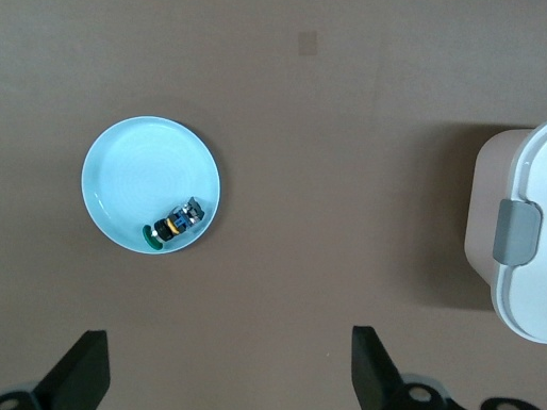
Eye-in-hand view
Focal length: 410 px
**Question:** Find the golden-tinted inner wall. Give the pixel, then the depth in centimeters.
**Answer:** Not found.

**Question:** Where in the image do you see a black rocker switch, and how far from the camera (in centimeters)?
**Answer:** Not in view.

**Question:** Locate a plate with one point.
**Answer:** (138, 171)

